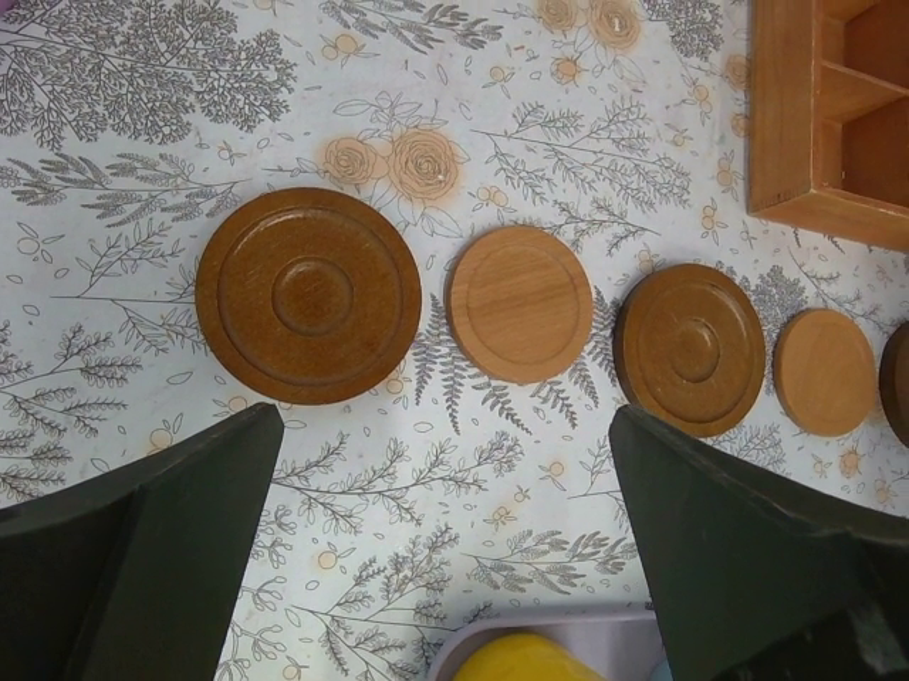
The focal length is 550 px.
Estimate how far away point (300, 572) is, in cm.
27.1
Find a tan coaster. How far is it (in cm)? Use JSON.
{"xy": [519, 290], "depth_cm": 31.2}
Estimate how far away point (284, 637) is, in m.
0.266
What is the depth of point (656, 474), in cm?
11.9
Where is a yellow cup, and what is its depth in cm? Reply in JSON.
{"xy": [516, 656], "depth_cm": 27.0}
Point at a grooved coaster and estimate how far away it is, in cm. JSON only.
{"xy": [307, 287], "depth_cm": 27.5}
